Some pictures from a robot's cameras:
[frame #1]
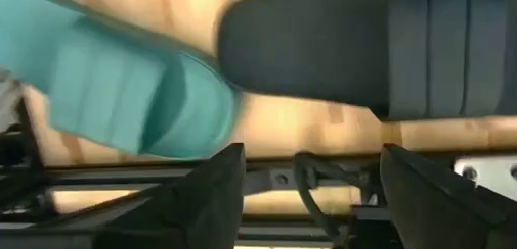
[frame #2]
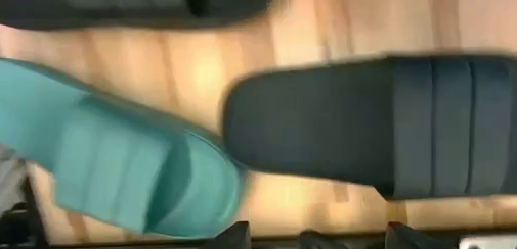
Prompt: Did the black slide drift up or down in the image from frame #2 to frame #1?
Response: Up

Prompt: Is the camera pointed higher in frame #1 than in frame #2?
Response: No

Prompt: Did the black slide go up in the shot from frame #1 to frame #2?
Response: No

